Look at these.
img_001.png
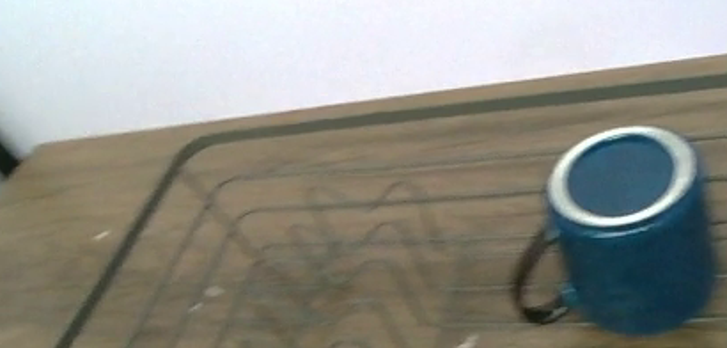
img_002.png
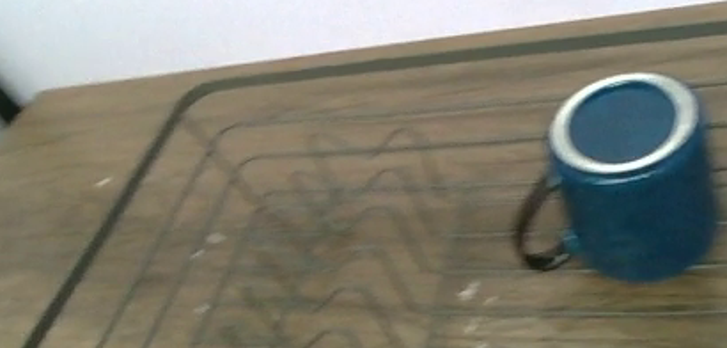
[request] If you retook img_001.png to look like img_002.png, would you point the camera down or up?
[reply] down
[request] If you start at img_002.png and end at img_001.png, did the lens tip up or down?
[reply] up
